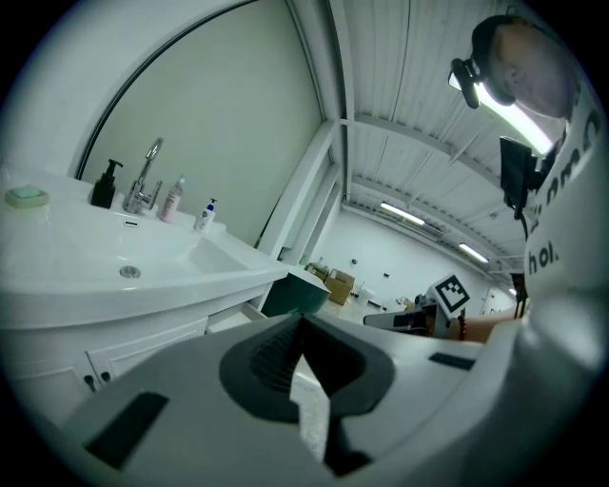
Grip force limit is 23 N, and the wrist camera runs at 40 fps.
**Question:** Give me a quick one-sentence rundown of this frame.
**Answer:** A fisheye view over a gripper shows a white sink with a chrome faucet and pump bottles on the left, and a person in a white shirt on the right.

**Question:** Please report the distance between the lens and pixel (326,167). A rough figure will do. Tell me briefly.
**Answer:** Depth: 2.3 m.

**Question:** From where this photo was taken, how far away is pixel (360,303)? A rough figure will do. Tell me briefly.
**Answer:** About 3.2 m from the camera.

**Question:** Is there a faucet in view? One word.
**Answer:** Yes

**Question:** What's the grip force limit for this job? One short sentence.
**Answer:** The grip force limit is 23 N.

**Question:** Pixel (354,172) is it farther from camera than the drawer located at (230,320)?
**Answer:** Yes.

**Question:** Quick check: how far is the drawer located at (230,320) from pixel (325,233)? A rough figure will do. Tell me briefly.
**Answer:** Roughly 3.1 m.

